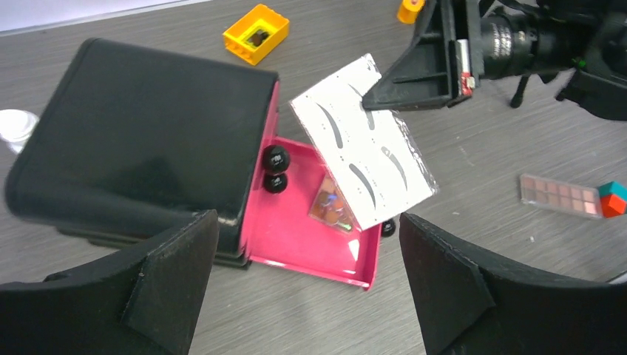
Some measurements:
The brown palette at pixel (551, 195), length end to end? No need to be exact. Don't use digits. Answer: fourteen centimetres
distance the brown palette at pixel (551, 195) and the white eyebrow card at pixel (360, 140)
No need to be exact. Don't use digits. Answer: forty-one centimetres
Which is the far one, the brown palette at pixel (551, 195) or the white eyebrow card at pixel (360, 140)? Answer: the brown palette
